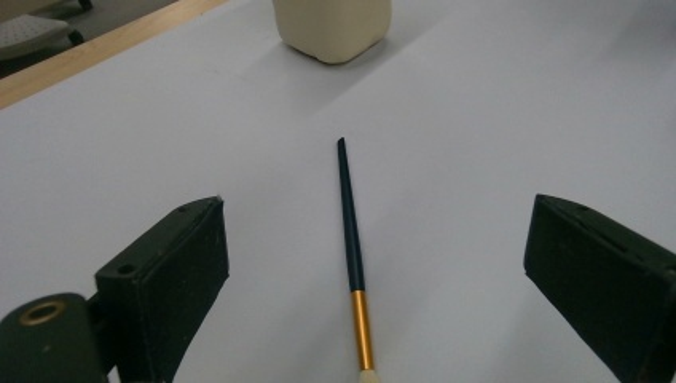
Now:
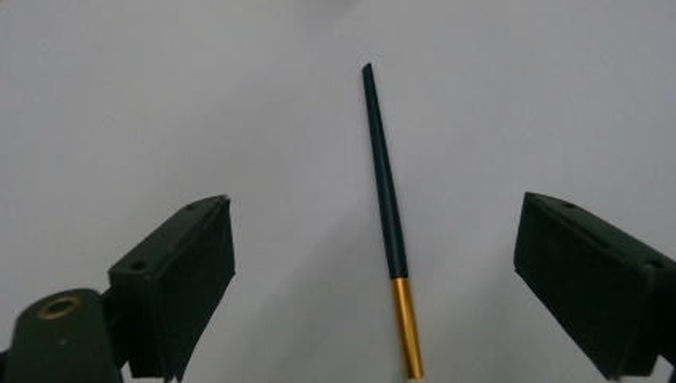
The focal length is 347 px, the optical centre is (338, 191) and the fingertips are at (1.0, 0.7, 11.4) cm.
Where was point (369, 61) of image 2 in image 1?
[342, 136]
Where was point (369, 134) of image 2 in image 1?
[339, 185]
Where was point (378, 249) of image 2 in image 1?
[343, 273]
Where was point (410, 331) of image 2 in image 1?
[364, 333]
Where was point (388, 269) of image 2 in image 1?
[349, 285]
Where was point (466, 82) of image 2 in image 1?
[415, 152]
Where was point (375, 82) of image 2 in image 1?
[346, 150]
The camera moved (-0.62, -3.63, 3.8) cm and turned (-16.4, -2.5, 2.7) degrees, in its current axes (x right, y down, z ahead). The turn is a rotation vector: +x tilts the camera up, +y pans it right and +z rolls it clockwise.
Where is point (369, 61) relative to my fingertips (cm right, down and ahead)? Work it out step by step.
In image 1: (342, 136)
Lens distortion: small
Without the rotation = (342, 136) rotated by (16.4, 2.5, -2.7) degrees = (353, 26)
Shift in y = 26 - 61 = -35 px
Pixels from centre = 26 - 191 = -165 px
Depth = (focal length × move down - pixels from centre × move ahead) / shift = (347 × (-3.63) - (-165) × 3.8) / (-35) = (-1259.61 - (-627)) / (-35) = -632.61 / (-35) = 18.1 cm
Right of the camera = (x - centre x) × depth / focal length = (369 - 338) × 18.1 / 347 = 1.6 cm
Down from the camera = (y - centre y) × depth / focal length = (61 - 191) × 18.1 / 347 = -6.8 cm
Offset = (right, down, depth) - fingertips = (1.6, -6.8, 18.1) - (1.0, 0.7, 11.4) = (0.6, -7.5, 6.7) cm
Is that point where the fingertips would close? no
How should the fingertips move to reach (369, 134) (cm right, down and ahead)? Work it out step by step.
In image 1: (339, 185)
Lens distortion: small
Without the rotation = (339, 185) rotated by (16.4, 2.5, -2.7) degrees = (352, 82)
Shift in y = 82 - 134 = -52 px
Pixels from centre = 82 - 191 = -109 px
Depth = (focal length × move down - pixels from centre × move ahead) / shift = (347 × (-3.63) - (-109) × 3.8) / (-52) = (-1259.61 - (-414.2)) / (-52) = -845.41 / (-52) = 16.3 cm
Right of the camera = (x - centre x) × depth / focal length = (369 - 338) × 16.3 / 347 = 1.5 cm
Down from the camera = (y - centre y) × depth / focal length = (134 - 191) × 16.3 / 347 = -2.7 cm
Offset = (right, down, depth) - fingertips = (1.5, -2.7, 16.3) - (1.0, 0.7, 11.4) = (0.5, -3.4, 4.9) cm
Is that point where the fingertips would close? no
